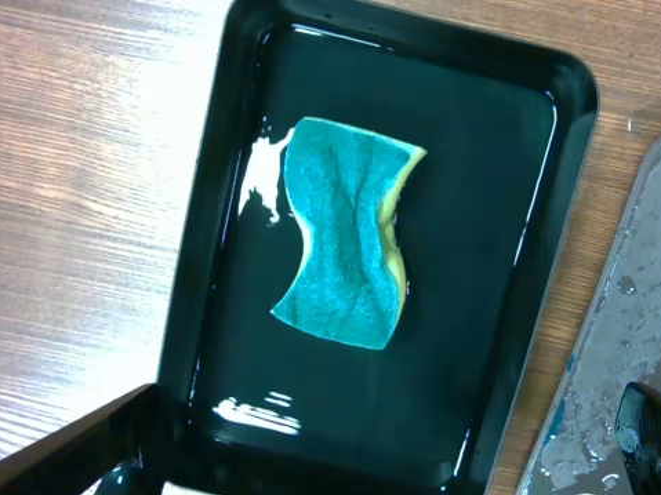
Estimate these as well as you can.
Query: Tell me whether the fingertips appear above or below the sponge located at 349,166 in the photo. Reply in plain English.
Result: In the photo, the fingertips are below the sponge located at 349,166.
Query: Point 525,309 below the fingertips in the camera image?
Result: No.
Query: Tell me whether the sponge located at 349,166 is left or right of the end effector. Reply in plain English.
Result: Relative to the gripper, the sponge located at 349,166 is on the left.
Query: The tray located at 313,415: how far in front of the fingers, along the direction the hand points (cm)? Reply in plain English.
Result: Along the tool axis, the tray located at 313,415 sits beyond the tool tip by 13.3 cm.
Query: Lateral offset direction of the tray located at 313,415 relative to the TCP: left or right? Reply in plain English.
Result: Relative to the gripper, the tray located at 313,415 is on the left.
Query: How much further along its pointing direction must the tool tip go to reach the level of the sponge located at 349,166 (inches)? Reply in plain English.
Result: Looking down the gripper's axis, the fingertips are behind the sponge located at 349,166 by 6.1 in.
